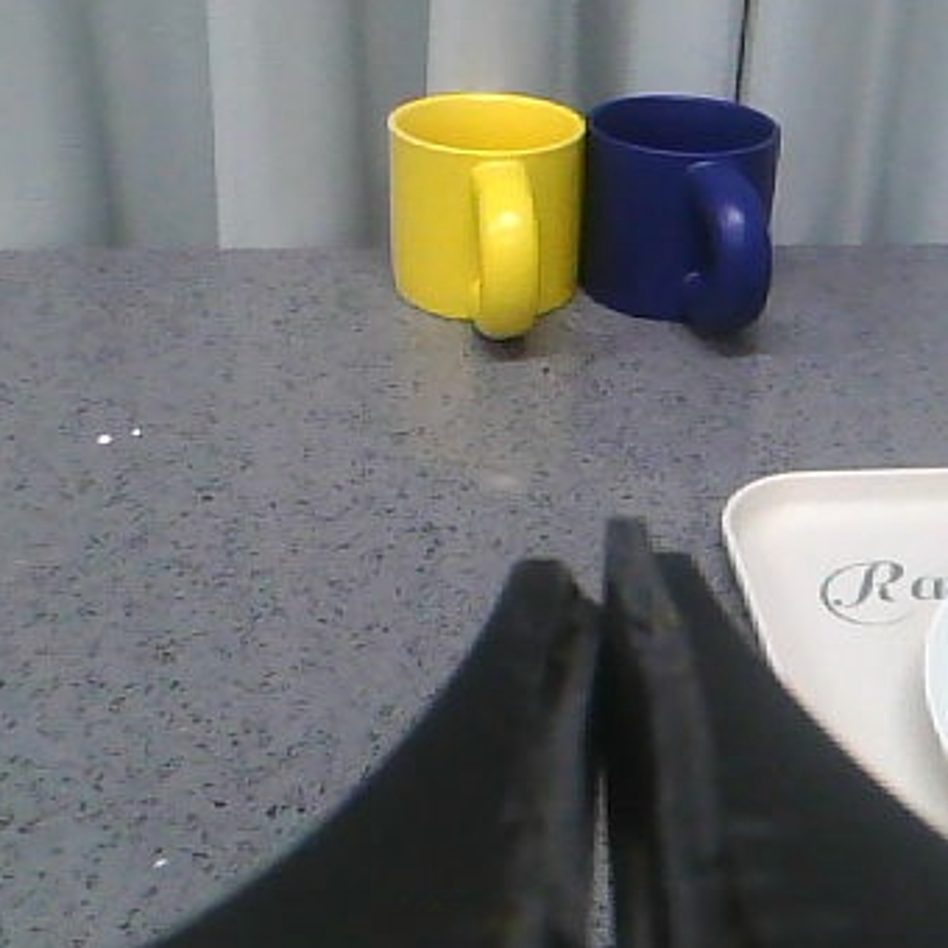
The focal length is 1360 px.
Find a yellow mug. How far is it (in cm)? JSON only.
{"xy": [486, 163], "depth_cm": 57.5}
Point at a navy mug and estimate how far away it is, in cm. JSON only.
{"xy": [678, 182], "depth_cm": 58.3}
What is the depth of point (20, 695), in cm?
38.6
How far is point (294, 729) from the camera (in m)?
0.376
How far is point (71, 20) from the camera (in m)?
0.640
